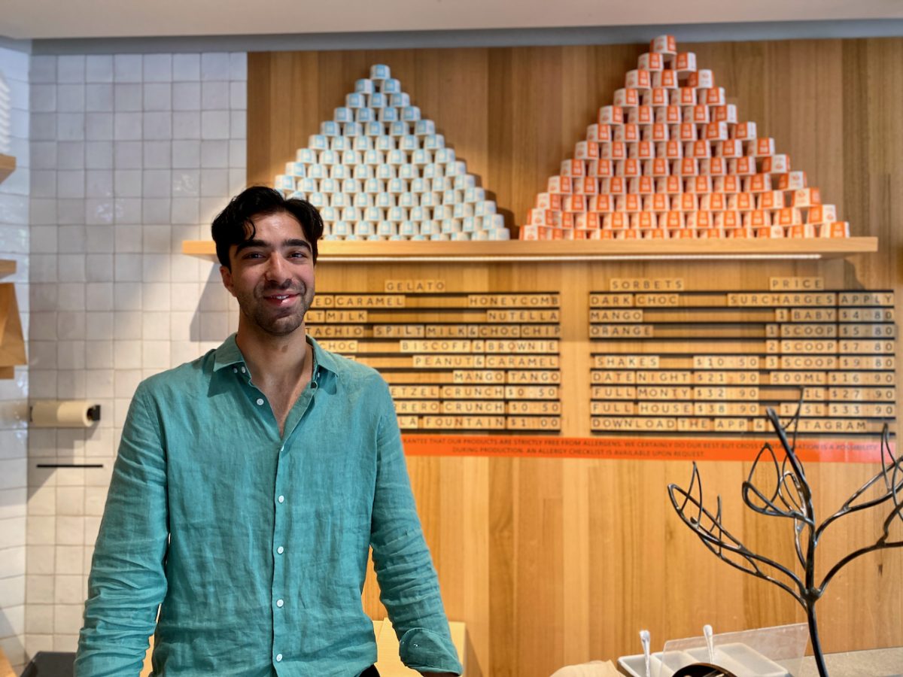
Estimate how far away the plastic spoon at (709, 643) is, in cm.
172.9
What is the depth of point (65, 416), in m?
3.342
